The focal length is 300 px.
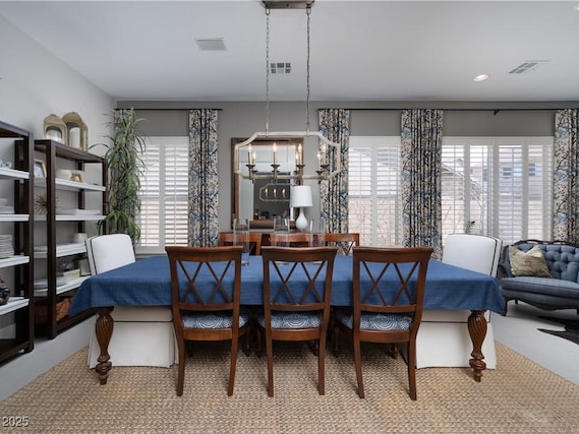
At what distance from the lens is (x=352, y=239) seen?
3.59 metres

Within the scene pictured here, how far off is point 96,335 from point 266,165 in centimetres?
308

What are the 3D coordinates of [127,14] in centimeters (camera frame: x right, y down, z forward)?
(-139, -174, 260)

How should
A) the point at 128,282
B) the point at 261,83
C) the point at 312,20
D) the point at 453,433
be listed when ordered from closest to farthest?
the point at 453,433 < the point at 128,282 < the point at 312,20 < the point at 261,83

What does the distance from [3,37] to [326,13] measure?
2.87 metres

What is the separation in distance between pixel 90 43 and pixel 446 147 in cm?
468

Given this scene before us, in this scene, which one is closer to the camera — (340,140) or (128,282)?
(128,282)

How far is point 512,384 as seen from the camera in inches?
76.0

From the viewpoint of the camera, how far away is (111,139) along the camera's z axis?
4.06 metres

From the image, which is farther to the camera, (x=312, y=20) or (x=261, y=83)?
(x=261, y=83)

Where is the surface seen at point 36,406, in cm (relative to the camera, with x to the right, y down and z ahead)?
(-148, 111, 178)

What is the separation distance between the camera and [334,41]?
9.65 feet

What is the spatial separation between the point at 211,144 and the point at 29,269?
8.83 ft

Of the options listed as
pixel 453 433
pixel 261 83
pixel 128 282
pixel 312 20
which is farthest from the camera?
pixel 261 83

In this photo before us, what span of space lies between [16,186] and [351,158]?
3.89 meters

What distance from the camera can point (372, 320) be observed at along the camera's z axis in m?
1.85

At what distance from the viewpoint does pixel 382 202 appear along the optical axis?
4.53 meters

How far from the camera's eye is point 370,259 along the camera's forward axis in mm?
1727

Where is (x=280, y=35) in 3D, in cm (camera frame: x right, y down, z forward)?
(-8, -175, 285)

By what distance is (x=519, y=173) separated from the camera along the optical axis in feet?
14.7

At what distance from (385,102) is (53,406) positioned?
4.87 metres

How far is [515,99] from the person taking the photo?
434 cm

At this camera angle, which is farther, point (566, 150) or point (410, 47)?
point (566, 150)
